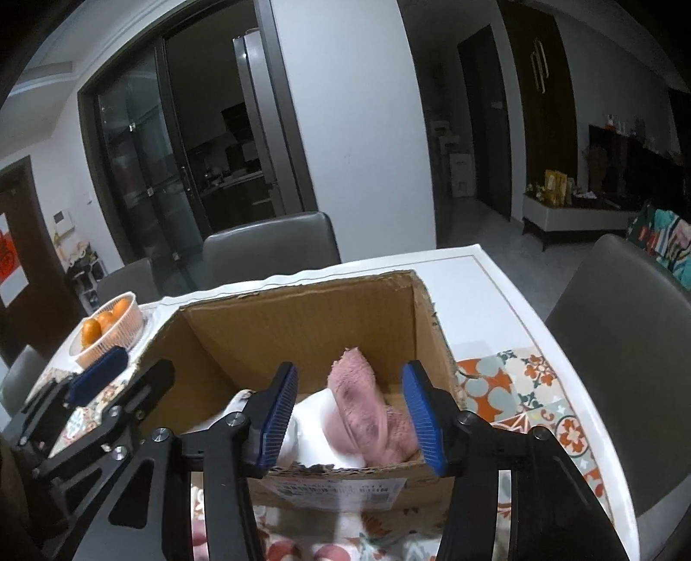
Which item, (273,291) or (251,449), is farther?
(273,291)

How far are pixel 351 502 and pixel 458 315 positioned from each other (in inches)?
11.59

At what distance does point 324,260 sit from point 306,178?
827 mm

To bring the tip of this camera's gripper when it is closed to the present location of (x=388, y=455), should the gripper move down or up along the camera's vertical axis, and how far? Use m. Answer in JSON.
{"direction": "down", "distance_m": 0.091}

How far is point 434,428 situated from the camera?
74mm

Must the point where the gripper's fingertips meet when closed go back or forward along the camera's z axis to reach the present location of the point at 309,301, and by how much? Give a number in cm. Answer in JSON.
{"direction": "forward", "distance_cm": 8.5}

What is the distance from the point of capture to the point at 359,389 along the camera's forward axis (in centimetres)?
21.0

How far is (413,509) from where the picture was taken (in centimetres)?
17.0

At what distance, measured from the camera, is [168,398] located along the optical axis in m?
0.184

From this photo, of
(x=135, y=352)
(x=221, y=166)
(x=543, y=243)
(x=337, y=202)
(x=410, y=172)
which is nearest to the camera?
(x=135, y=352)

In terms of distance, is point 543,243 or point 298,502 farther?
point 543,243

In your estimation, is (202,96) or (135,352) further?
(202,96)

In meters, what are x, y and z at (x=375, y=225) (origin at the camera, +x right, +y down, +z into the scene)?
(0.134, -0.367, 1.324)

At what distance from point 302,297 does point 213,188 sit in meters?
3.568

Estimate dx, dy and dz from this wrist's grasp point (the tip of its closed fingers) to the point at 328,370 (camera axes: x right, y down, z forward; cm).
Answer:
(-2.2, 3.8, 13.4)

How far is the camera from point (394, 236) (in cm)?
136.0

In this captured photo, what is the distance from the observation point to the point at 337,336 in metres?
0.235

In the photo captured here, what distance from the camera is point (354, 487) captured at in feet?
0.335

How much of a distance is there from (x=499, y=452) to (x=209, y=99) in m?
3.951

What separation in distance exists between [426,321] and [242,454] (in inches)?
5.22

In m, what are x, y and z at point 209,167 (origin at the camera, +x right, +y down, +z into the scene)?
(-1.989, -1.856, 3.090)

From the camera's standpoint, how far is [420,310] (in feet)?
0.610

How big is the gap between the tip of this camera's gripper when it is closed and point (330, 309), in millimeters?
94

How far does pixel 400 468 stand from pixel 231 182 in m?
3.626

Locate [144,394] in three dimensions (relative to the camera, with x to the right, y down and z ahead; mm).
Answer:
(-98, 46, 93)

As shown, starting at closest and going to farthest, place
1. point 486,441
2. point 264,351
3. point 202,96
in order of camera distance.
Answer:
point 486,441, point 264,351, point 202,96

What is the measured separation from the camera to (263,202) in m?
3.095
